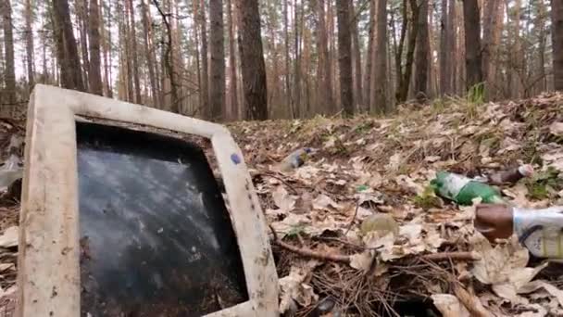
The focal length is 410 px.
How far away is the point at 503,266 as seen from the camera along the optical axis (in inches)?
43.1

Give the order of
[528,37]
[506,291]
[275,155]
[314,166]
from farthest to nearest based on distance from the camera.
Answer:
[528,37], [275,155], [314,166], [506,291]

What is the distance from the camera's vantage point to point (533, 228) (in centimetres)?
119

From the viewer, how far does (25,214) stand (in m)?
0.71

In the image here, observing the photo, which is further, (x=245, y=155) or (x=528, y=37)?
(x=528, y=37)

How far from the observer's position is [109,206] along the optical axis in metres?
0.86

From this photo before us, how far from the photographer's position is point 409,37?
4.98 meters

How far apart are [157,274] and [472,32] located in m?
4.72

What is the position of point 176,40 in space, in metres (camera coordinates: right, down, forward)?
(-5.62, -6.31, 21.83)

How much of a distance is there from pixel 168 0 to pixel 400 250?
1765cm

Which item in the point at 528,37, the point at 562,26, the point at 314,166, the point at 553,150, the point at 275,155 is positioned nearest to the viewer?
the point at 553,150

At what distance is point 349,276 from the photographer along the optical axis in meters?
1.16

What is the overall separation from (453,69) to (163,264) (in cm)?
1963

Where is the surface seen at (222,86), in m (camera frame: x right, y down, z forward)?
(-1.08, -1.32, 7.53)

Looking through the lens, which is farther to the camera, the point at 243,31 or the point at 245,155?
the point at 243,31

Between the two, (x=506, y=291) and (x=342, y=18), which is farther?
(x=342, y=18)

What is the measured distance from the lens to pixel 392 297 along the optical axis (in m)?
1.10

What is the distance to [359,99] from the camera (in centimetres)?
1548

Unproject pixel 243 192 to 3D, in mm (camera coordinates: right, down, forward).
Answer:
(-104, 92, 1105)

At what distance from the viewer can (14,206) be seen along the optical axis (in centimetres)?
184

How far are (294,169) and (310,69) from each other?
19675 mm

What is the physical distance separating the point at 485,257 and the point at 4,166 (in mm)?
2311

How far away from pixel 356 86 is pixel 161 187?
15734 millimetres
